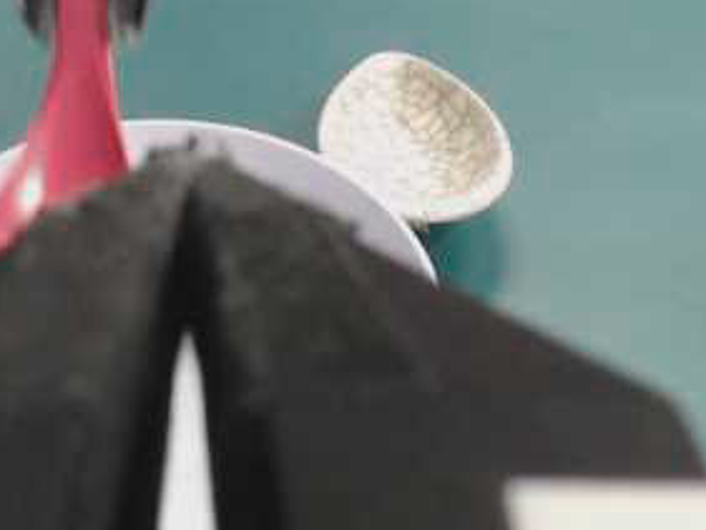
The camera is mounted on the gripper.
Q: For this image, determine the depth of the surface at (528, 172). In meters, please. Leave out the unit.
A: 0.573
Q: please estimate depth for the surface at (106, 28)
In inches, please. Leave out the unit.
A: 11.1
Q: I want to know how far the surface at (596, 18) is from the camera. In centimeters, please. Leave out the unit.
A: 64.0
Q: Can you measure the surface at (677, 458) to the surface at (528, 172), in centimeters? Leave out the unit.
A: 50.9
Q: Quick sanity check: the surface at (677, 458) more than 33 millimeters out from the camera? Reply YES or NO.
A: YES
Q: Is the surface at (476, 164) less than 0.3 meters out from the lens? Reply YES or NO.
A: NO
